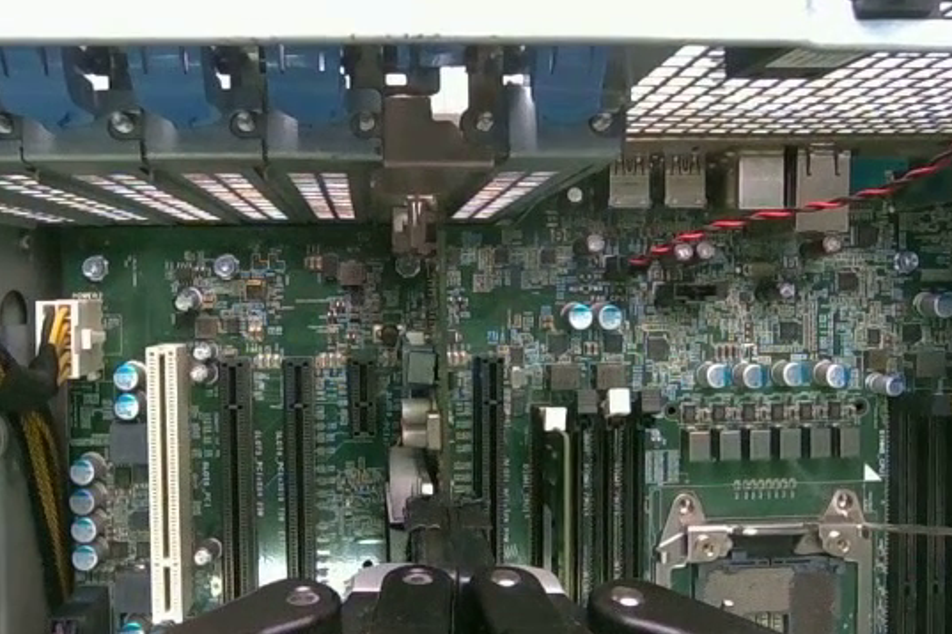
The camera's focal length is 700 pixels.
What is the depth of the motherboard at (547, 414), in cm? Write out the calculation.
Real size ≈ 27.7 cm
Edges: (68, 400), (892, 425)
Apparent size = √((892 − 68)² + (425 − 400)²) = 824 px
Depth = focal length × real size / apparent size = 700 × 27.7 / 824 = 23.5 cm
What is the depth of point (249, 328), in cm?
22.6
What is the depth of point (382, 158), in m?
0.121
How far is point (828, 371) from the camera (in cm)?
23.0
